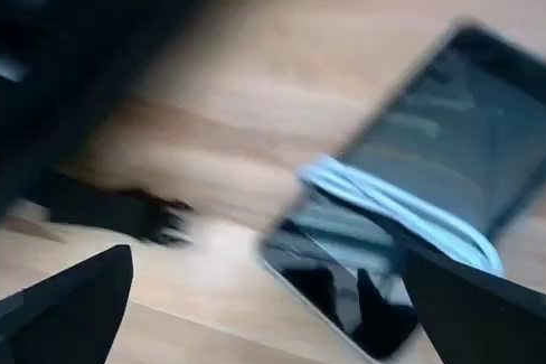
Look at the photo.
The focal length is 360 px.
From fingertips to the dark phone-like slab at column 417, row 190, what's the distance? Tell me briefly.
10.0 cm, roughly.
